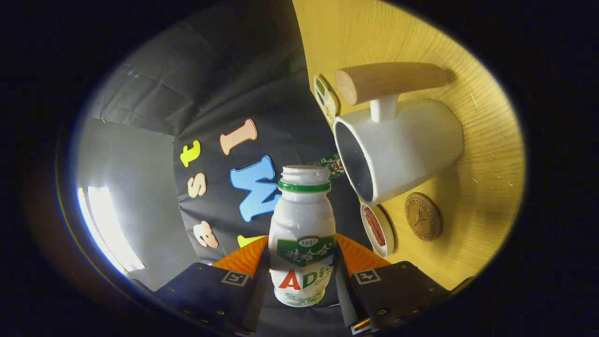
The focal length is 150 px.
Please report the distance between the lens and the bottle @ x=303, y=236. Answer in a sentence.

In camera coordinates, the bottle @ x=303, y=236 has a depth of 3.7 inches.

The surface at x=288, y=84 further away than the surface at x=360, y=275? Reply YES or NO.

YES.

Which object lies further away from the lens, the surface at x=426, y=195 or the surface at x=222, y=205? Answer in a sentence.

From the camera's viewpoint, the farther of the surface at x=426, y=195 and the surface at x=222, y=205 is the surface at x=222, y=205.

